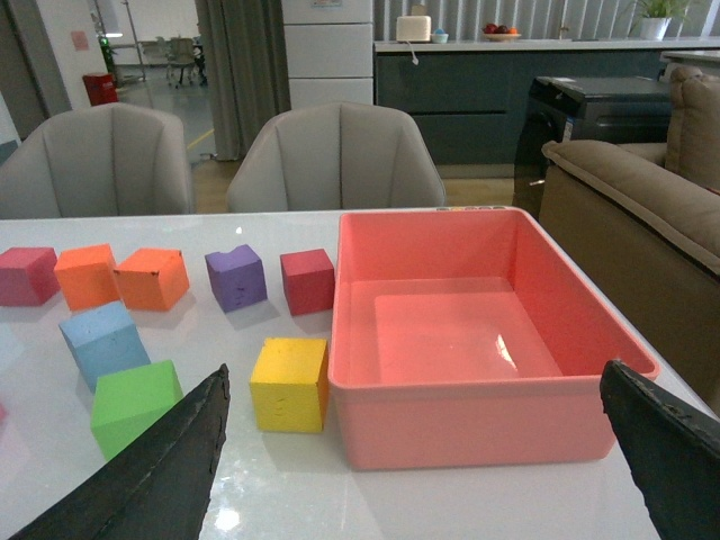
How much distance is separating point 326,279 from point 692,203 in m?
0.981

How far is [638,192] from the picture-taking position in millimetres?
1202

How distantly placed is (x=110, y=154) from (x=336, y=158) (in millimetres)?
559

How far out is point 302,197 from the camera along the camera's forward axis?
109.1 cm

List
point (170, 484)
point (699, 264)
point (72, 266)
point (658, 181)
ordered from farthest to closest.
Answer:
point (658, 181)
point (699, 264)
point (72, 266)
point (170, 484)

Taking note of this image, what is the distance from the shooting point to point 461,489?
14.26 inches

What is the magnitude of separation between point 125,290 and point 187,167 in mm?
551

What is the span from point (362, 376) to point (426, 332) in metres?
0.107

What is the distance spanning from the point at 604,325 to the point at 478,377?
13.5 cm

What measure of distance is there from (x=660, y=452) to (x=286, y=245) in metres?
0.702

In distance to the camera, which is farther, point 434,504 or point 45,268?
point 45,268

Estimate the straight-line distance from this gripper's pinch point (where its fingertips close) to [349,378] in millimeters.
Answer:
383

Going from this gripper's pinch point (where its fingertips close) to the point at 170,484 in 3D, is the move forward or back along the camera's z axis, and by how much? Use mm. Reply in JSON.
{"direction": "back", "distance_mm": 26}

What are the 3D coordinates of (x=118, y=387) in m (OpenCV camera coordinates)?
(-0.204, 0.094, 0.374)

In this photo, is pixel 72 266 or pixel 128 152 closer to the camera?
pixel 72 266

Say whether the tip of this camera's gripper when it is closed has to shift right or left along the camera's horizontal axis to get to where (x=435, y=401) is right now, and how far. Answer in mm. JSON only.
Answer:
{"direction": "right", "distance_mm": 46}

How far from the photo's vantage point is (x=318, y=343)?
42.3 centimetres

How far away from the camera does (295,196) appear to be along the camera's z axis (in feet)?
3.568

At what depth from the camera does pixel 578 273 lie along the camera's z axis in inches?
17.90

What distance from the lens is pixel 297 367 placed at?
395 millimetres

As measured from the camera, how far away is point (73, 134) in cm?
107.3

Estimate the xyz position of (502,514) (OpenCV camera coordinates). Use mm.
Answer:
(109, 185, 343)

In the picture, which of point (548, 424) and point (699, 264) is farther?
point (699, 264)

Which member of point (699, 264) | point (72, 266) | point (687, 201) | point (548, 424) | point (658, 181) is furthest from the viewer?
point (658, 181)

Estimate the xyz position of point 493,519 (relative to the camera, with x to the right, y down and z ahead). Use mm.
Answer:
(102, 187, 341)

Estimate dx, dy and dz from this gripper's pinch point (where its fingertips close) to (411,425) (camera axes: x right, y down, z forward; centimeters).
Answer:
(3.0, 9.2, 24.0)

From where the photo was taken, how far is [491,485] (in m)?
0.365
